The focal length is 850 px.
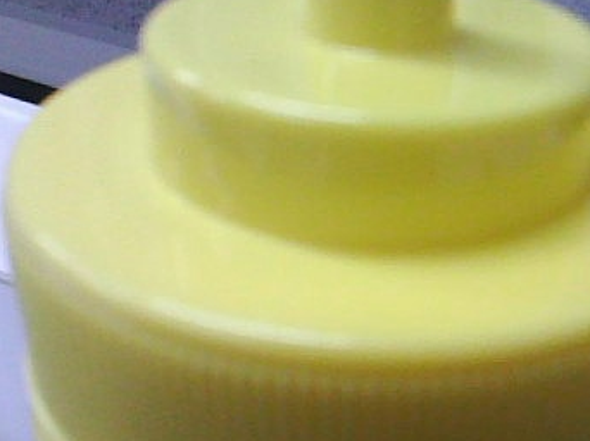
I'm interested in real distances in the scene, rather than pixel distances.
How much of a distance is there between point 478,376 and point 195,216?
0.078 feet

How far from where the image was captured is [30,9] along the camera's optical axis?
0.466m

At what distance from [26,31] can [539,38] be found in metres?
0.453

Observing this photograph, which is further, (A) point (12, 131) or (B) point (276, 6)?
(A) point (12, 131)

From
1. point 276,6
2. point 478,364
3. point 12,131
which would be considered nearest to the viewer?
point 478,364

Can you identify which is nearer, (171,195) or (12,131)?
(171,195)

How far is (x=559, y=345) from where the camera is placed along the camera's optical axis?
0.173 feet

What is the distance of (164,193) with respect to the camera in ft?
0.214

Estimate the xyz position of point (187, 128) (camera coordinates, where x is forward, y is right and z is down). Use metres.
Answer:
(0.062, -0.007, -0.006)

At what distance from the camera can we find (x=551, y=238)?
5.9 cm

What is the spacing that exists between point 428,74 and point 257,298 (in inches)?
0.79

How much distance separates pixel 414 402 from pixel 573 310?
0.012m

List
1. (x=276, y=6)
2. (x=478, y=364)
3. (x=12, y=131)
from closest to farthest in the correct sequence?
(x=478, y=364) < (x=276, y=6) < (x=12, y=131)

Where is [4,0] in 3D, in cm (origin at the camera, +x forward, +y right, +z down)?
(47.5, -15.0, -11.4)

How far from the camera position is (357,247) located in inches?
2.29

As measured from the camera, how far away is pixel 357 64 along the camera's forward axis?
61 millimetres

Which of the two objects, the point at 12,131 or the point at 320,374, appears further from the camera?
the point at 12,131

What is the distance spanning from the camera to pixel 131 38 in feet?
1.421

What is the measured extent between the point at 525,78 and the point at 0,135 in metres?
0.440

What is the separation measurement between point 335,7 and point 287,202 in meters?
0.016

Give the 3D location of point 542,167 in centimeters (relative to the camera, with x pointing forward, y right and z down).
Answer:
(5.8, 1.7, -0.4)

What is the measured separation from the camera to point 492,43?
0.212 feet

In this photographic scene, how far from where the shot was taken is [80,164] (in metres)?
0.069
